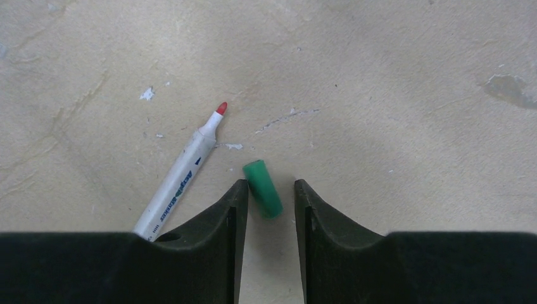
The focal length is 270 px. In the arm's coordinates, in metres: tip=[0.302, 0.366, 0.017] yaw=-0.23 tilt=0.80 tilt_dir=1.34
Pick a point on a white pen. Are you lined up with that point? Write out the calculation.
White pen: at (178, 180)
Going straight down, the gripper lands at: (270, 184)
Error right in the image ≈ -0.047 m
Error up in the image ≈ 0.004 m
Image right, in the arm's axes = (cos(yaw), sin(yaw)) = (cos(-0.23), sin(-0.23)) = (0.974, -0.228)
Image up, in the arm's axes = (-sin(yaw), cos(yaw)) = (0.228, 0.974)
Move = error right × image right + error up × image up = -0.047 × (0.974, -0.228) + 0.004 × (0.228, 0.974) = (-0.045, 0.015) m
Goal = tip + move = (0.302, 0.366) + (-0.045, 0.015) = (0.257, 0.381) m
Distance to move = √((-0.045)² + 0.015²) = 0.047 m
Lined up (within 0.02 m)? 0.047 ≥ 0.02, so no
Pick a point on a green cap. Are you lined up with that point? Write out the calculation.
Green cap: at (259, 182)
Going straight down, the gripper lands at: (270, 184)
Error right in the image ≈ -0.006 m
Error up in the image ≈ 0.002 m
Image right, in the arm's axes = (cos(yaw), sin(yaw)) = (cos(-0.23), sin(-0.23)) = (0.974, -0.228)
Image up, in the arm's axes = (-sin(yaw), cos(yaw)) = (0.228, 0.974)
Move = error right × image right + error up × image up = -0.006 × (0.974, -0.228) + 0.002 × (0.228, 0.974) = (-0.005, 0.003) m
Goal = tip + move = (0.302, 0.366) + (-0.005, 0.003) = (0.297, 0.369) m
Distance to move = √((-0.005)² + 0.003²) = 0.006 m
Lined up (within 0.02 m)? 0.006 < 0.02, so yes
